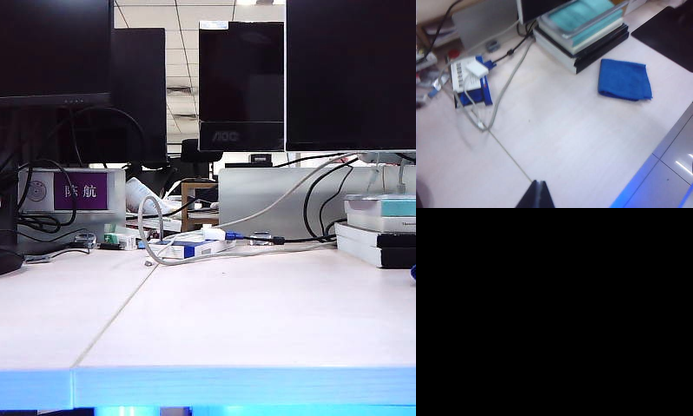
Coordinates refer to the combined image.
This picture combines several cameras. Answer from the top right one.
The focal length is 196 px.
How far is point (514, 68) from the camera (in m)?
0.660
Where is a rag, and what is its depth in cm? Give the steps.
Position in the image: (624, 79)
Edges: (598, 77), (649, 84)
Size in pixels = sqrt((649 - 598)^2 + (84 - 77)^2) = 51 px
True size: about 16.5 cm
Depth = focal length * true size / size in pixels = 196 * 16.5 / 51 = 63.4 cm
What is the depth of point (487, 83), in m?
0.596
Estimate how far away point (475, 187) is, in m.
0.459
